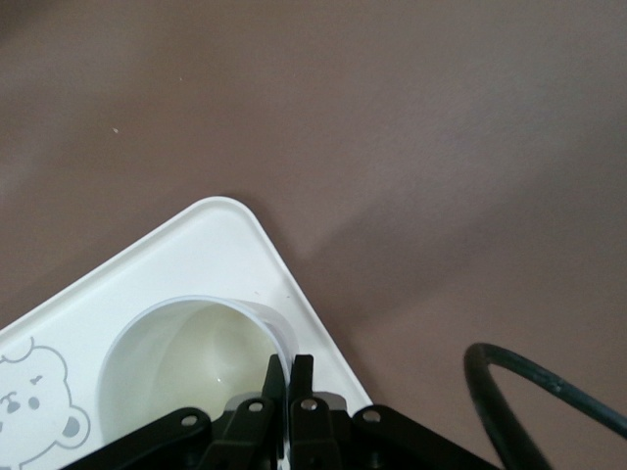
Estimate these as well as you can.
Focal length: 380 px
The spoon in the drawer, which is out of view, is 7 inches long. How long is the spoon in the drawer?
The spoon in the drawer is 7 inches long.
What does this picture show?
A black gripper holds the rim of a white cup over a white tray decorated with a cartoon animal, on a brown surface.
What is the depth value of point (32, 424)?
Close to 28.8cm.
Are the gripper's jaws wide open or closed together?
The jaws are closed together on the rim of the cup.
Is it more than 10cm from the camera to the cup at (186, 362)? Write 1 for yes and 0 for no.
1
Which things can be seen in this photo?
A white tray with a cartoon drawing, a white cup, a black gripper and a dark cable-like loop on a brown surface.
